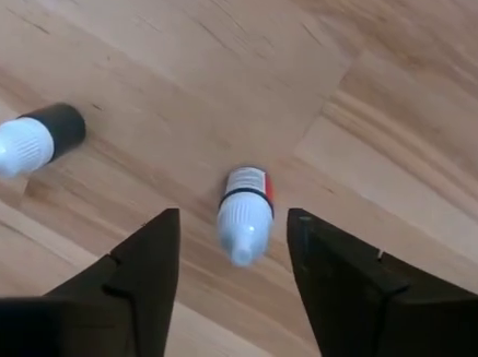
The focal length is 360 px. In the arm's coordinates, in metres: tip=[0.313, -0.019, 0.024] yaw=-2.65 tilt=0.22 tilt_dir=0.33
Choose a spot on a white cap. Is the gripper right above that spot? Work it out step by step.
White cap: pixel (16, 149)
Spot straight below the gripper: (237, 221)
Error right in the picture: about -0.065 m
Error up in the picture: about 0.022 m
Picture right, in the arm's axes = (cos(yaw), sin(yaw)) = (cos(-2.65), sin(-2.65)) = (-0.882, -0.472)
Picture up, in the arm's axes = (-sin(yaw), cos(yaw)) = (0.472, -0.882)
Move = error right * picture right + error up * picture up = -0.065 * (-0.882, -0.472) + 0.022 * (0.472, -0.882) = (0.068, 0.011) m
Goal = tip + move = (0.313, -0.019) + (0.068, 0.011) = (0.381, -0.008) m
Length of the move = sqrt(0.068^2 + 0.011^2) = 0.069 m
Lined up (within 0.02 m)? 0.069 >= 0.02, so no
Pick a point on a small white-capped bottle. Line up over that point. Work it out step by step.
Small white-capped bottle: pixel (245, 214)
Spot straight below the gripper: (237, 221)
Error right in the picture: about 0.003 m
Error up in the picture: about 0.004 m
Picture right, in the arm's axes = (cos(yaw), sin(yaw)) = (cos(-2.65), sin(-2.65)) = (-0.882, -0.472)
Picture up, in the arm's axes = (-sin(yaw), cos(yaw)) = (0.472, -0.882)
Move = error right * picture right + error up * picture up = 0.003 * (-0.882, -0.472) + 0.004 * (0.472, -0.882) = (-0.001, -0.005) m
Goal = tip + move = (0.313, -0.019) + (-0.001, -0.005) = (0.312, -0.024) m
Length of the move = sqrt((-0.001)^2 + (-0.005)^2) = 0.005 m
Lined up to begin with (within 0.02 m)? 0.005 < 0.02, so yes
